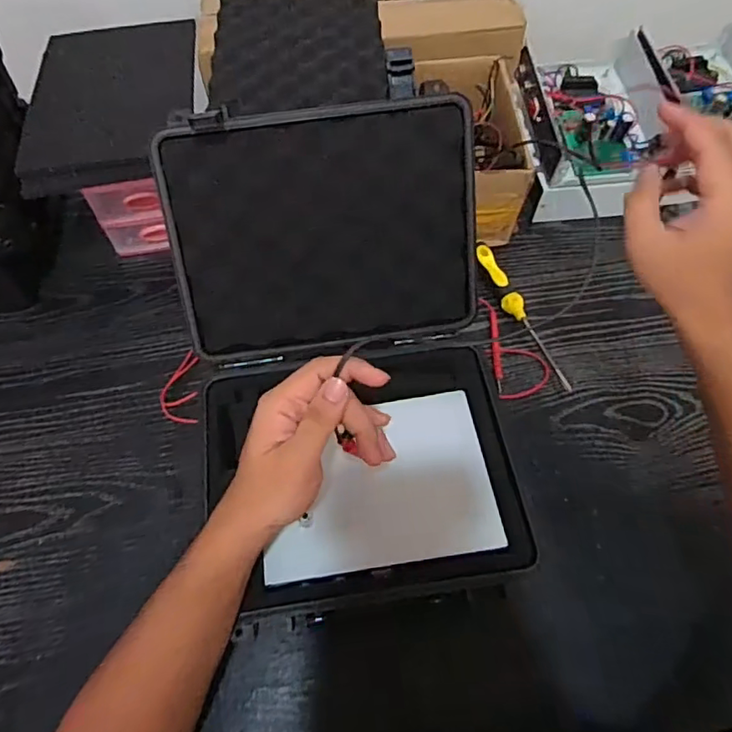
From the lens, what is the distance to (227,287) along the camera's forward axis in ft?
1.656

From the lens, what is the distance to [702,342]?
404 mm

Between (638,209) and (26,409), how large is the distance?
641mm

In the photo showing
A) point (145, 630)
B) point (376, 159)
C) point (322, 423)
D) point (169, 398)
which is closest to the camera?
point (322, 423)

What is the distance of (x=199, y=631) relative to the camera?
385mm

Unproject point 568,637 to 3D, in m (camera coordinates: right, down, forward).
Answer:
(0.185, 0.247, 0.539)

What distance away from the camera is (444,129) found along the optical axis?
18.46 inches

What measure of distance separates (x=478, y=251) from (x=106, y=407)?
477 millimetres

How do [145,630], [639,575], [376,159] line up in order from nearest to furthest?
[145,630], [376,159], [639,575]

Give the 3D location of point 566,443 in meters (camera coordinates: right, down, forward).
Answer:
(0.207, 0.078, 0.592)

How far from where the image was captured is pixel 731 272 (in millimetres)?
383

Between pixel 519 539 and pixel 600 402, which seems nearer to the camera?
pixel 519 539

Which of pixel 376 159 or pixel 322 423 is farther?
pixel 376 159

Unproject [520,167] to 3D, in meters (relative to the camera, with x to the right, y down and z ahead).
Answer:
(0.171, -0.224, 0.604)

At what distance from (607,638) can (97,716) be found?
42.6cm

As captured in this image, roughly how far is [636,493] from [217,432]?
1.331 feet

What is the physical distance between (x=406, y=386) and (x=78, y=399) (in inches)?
14.64

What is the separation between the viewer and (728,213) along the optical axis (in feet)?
1.192

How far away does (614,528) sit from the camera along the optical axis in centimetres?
55.5

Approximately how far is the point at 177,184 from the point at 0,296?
13.24 inches

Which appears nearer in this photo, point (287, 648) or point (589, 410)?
point (287, 648)

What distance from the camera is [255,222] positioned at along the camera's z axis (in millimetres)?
488

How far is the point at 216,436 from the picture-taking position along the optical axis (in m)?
0.505
